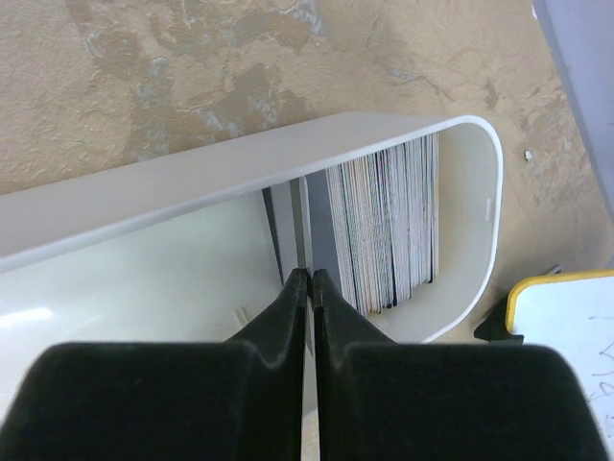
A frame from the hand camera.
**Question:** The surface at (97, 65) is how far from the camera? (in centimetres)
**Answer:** 14.2

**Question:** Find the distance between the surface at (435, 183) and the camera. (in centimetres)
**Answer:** 18.4

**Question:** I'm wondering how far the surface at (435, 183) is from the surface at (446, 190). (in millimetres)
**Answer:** 8

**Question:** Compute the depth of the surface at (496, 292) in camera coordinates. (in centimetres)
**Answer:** 36.9

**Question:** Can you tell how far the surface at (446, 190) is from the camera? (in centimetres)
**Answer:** 18.8

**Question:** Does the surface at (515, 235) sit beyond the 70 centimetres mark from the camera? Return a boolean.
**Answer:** False

